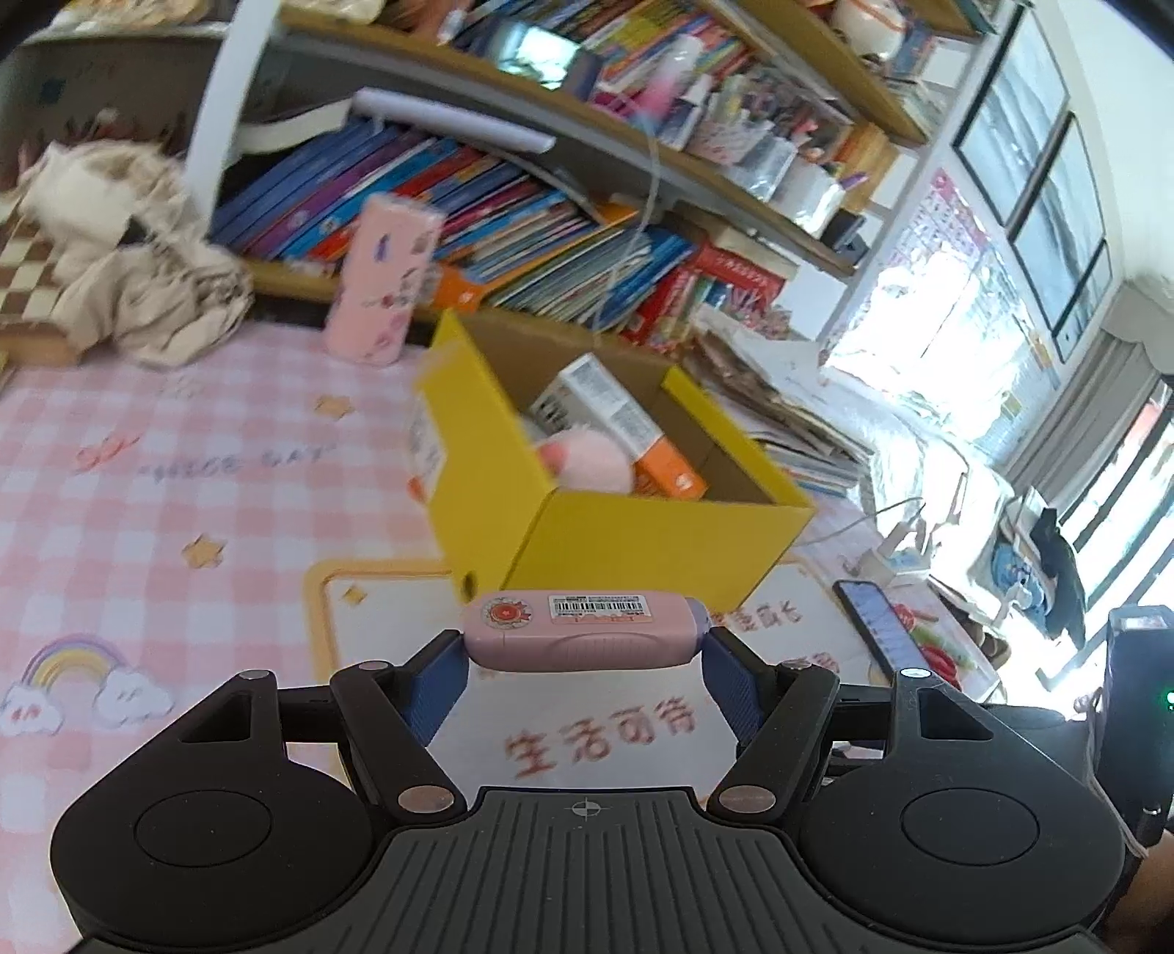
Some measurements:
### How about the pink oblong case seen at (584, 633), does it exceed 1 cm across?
yes

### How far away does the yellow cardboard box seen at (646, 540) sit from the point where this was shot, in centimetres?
approximately 30.7 cm

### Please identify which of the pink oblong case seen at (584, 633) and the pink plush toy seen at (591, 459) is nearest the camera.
the pink oblong case

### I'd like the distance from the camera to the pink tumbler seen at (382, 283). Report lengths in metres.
approximately 0.451 m

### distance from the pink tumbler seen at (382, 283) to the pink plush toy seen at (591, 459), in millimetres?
approximately 289 mm

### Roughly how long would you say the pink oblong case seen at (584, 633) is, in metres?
approximately 0.066 m

